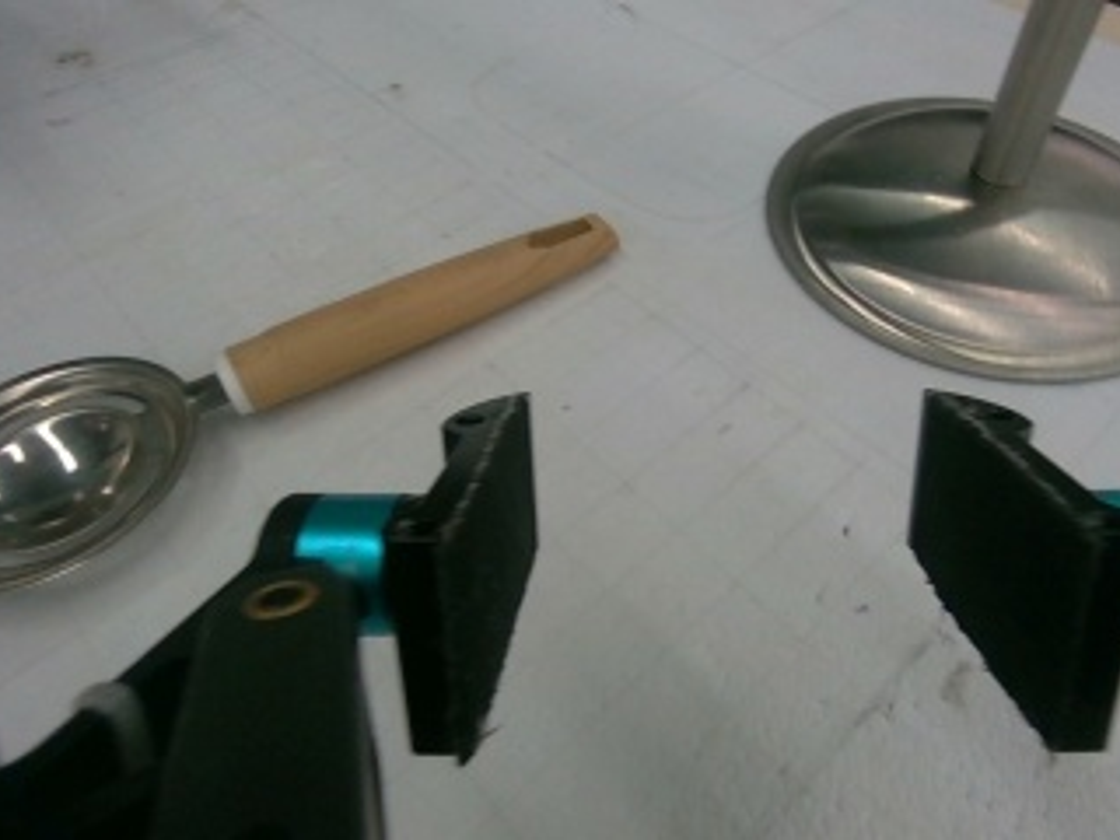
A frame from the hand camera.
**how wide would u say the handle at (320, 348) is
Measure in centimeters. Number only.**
2.0

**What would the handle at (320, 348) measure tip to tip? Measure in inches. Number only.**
4.7

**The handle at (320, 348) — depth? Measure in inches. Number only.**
8.1

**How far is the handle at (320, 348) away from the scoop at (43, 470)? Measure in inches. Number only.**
2.8

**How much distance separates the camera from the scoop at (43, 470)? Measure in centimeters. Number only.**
18.7

